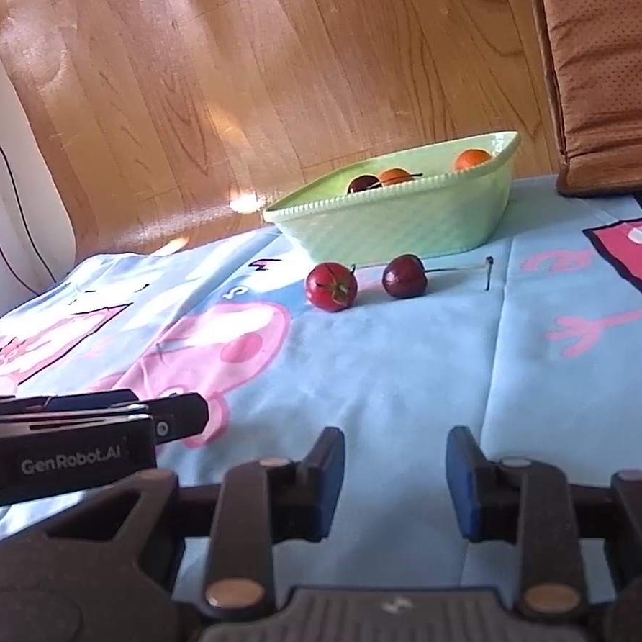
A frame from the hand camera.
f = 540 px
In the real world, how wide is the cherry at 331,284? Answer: Looks like 3.1 centimetres.
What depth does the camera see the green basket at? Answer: 32.5 centimetres or so.
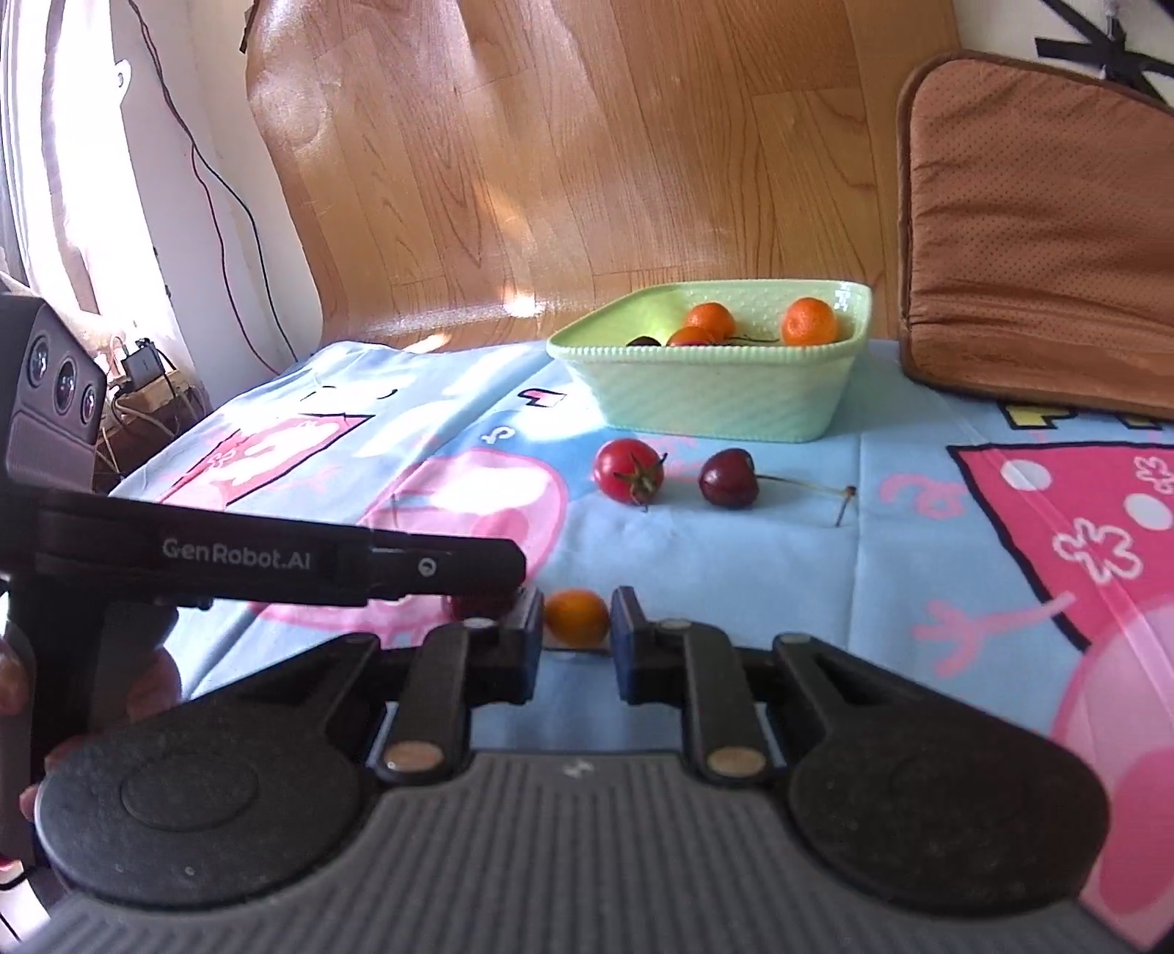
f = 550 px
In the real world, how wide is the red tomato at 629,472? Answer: Looks like 3.1 centimetres.
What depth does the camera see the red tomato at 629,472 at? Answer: 22.7 centimetres or so.
